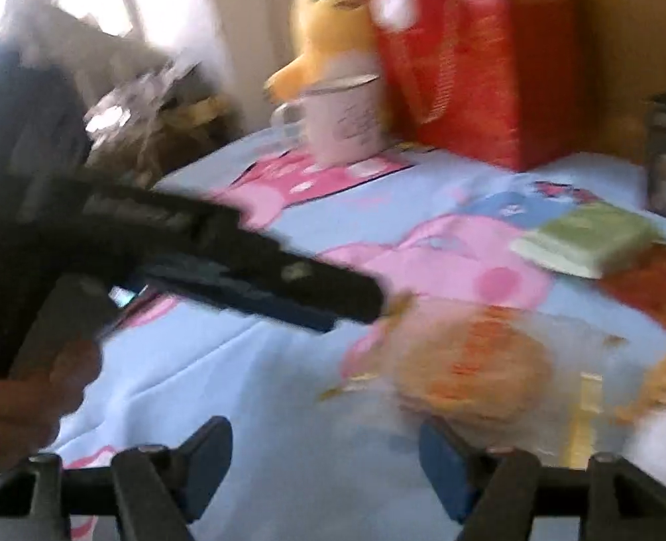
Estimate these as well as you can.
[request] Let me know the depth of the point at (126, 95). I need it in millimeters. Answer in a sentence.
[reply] The camera sees the point at (126, 95) at a depth of 803 mm.
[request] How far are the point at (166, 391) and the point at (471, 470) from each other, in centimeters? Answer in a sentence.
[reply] The point at (166, 391) and the point at (471, 470) sit about 20.2 cm from each other.
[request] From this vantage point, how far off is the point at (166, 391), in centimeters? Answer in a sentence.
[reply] Seen from the camera, the point at (166, 391) lies at a depth of 25.0 cm.
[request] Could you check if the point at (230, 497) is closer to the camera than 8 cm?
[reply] no
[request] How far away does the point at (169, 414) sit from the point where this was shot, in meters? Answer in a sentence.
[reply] From the lens, the point at (169, 414) is about 0.233 m away.
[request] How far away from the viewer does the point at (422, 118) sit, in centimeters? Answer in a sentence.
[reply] The z-distance from the camera to the point at (422, 118) is 50.5 cm.
